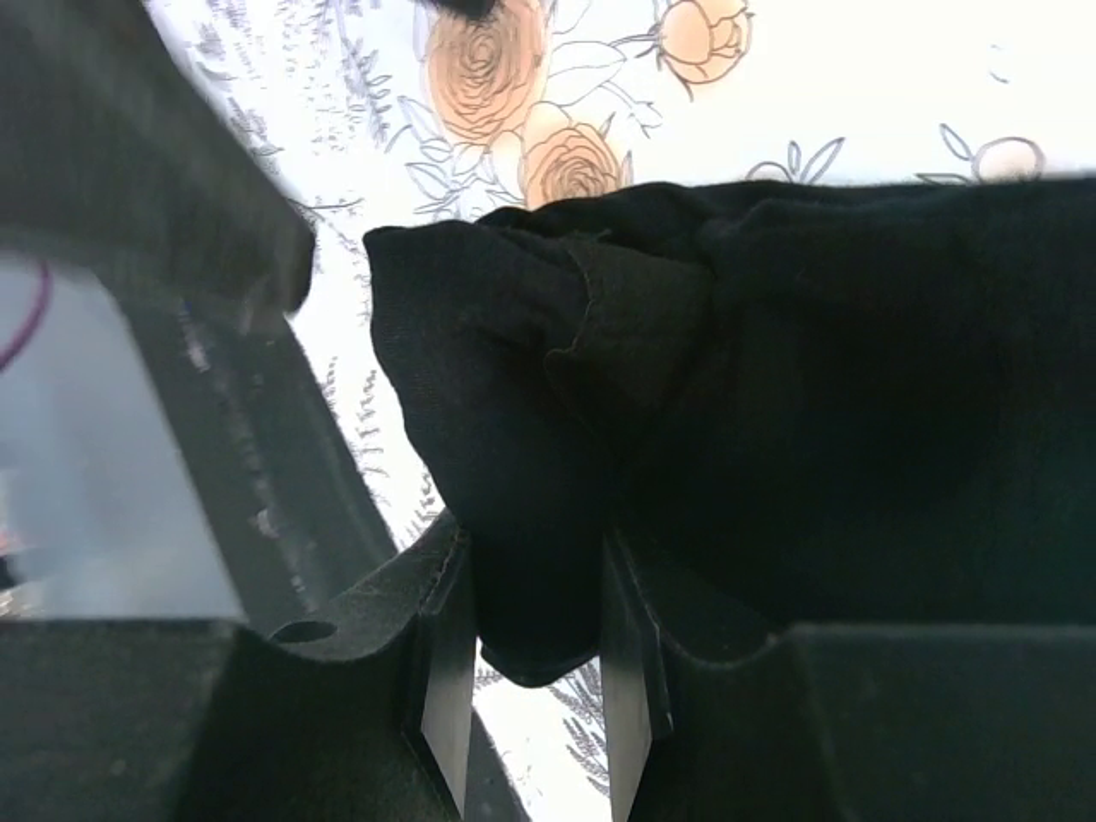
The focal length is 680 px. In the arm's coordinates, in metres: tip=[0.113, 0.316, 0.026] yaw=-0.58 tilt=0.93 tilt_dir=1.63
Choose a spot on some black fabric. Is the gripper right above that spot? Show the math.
Black fabric: pixel (685, 377)
Spot straight below the gripper: (581, 491)
Gap right in the picture ≈ 0.041 m
Gap up in the picture ≈ 0.033 m
Picture right, in the arm's axes = (cos(yaw), sin(yaw)) = (cos(-0.58), sin(-0.58)) = (0.836, -0.548)
Picture up, in the arm's axes = (-sin(yaw), cos(yaw)) = (0.548, 0.836)
Move = gap right * picture right + gap up * picture up = 0.041 * (0.836, -0.548) + 0.033 * (0.548, 0.836) = (0.052, 0.005) m
Target = tip + move = (0.113, 0.316) + (0.052, 0.005) = (0.165, 0.321) m
Length of the move = sqrt(0.052^2 + 0.005^2) = 0.052 m
Lined up (within 0.02 m)? 0.052 >= 0.02, so no
